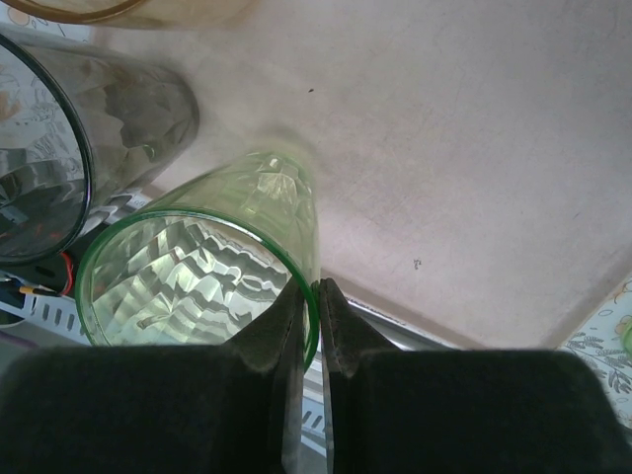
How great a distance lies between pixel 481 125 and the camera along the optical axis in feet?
0.80

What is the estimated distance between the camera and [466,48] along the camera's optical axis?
0.23 meters

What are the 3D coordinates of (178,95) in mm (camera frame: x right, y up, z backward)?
(-80, 80, -221)

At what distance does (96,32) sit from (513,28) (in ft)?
0.81

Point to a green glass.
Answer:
(197, 267)

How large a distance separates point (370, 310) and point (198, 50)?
0.21 m

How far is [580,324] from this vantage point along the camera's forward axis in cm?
29.6

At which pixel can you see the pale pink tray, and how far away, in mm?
(475,148), 249 mm

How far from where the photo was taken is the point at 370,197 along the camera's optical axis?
0.27m

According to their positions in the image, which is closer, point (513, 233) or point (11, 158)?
point (11, 158)

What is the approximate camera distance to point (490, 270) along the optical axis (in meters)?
0.28

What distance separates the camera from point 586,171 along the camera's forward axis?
0.25m

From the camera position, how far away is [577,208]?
10.25 inches

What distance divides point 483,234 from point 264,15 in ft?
0.66

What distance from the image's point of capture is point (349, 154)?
0.26 meters

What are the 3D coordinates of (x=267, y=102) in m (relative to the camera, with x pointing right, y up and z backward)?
(-0.032, 0.084, -0.245)

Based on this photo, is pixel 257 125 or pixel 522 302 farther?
pixel 522 302

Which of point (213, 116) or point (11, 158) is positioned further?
point (213, 116)

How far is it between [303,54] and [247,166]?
7.6cm
